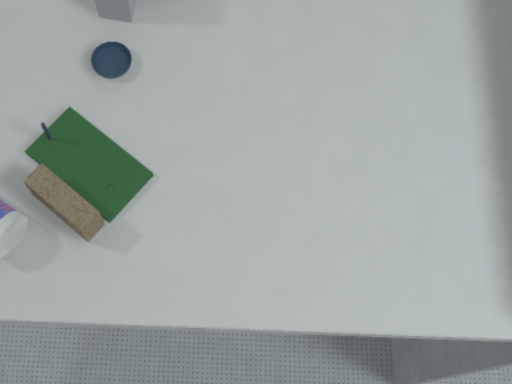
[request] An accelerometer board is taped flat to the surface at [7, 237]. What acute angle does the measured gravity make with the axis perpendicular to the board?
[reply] approximately 89 degrees
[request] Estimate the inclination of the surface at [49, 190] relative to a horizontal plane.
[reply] approximately 0 degrees
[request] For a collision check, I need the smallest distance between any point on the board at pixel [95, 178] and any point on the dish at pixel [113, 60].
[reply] approximately 2.7 inches
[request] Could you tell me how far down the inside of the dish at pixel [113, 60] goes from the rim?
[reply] approximately 0.5 inches
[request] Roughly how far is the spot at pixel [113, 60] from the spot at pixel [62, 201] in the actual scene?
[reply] approximately 10.5 inches
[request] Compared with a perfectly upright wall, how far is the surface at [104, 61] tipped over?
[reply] approximately 89 degrees
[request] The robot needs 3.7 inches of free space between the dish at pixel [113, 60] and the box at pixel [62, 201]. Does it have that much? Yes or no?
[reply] yes
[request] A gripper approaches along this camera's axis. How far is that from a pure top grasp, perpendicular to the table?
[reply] approximately 19 degrees
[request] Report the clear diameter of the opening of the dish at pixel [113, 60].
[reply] approximately 2.4 inches
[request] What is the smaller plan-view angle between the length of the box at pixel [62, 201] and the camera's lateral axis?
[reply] approximately 39 degrees
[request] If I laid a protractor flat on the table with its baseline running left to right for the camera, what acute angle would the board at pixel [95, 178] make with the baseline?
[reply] approximately 38 degrees
